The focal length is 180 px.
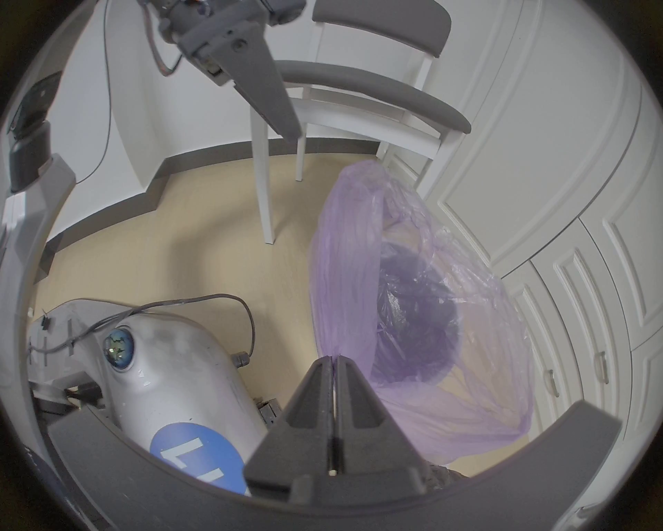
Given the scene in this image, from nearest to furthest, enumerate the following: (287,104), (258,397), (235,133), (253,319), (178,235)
(287,104) < (258,397) < (253,319) < (178,235) < (235,133)

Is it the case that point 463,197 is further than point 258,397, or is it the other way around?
point 463,197

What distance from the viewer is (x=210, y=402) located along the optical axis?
0.119 metres

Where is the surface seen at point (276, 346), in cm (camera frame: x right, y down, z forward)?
(-12.8, 18.5, 38.2)

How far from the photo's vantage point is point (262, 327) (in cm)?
39.9

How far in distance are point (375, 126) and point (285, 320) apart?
17.37 inches

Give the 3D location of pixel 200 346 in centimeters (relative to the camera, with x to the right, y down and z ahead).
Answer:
(-14.1, 8.6, 15.5)

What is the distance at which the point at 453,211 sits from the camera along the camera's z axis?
55.0 centimetres

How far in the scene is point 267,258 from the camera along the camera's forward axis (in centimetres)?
50.1

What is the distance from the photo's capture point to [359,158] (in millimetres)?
975

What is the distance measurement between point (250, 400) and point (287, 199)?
25.34 inches

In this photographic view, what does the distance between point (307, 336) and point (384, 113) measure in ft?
2.308

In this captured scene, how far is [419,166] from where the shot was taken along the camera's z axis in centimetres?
62.5

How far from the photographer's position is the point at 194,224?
0.518 m

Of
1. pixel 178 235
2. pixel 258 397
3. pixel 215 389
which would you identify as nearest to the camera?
pixel 215 389

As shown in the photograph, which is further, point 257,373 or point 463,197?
point 463,197

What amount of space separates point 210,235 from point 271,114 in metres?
0.560

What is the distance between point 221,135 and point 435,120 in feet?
2.869

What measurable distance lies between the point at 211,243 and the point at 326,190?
0.496 meters

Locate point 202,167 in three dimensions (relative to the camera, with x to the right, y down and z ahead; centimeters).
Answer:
(-64.0, -49.2, 69.9)

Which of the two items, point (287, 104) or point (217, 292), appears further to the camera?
point (217, 292)

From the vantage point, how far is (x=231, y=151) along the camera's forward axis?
0.708m

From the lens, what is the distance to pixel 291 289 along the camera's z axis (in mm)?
464
